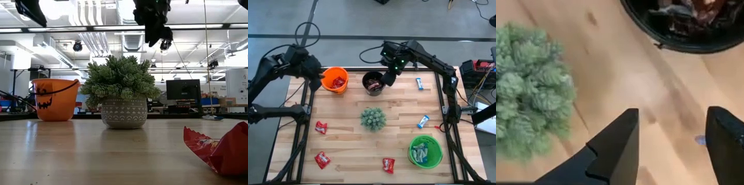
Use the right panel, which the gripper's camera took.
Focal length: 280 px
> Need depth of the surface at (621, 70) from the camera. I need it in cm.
36.8 centimetres.
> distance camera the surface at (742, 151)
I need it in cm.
7.2 centimetres.
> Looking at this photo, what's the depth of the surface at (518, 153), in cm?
30.3 centimetres.
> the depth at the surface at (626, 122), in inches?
3.7 inches.
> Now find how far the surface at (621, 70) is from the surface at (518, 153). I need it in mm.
151 millimetres.
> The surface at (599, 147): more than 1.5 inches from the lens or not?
Yes.
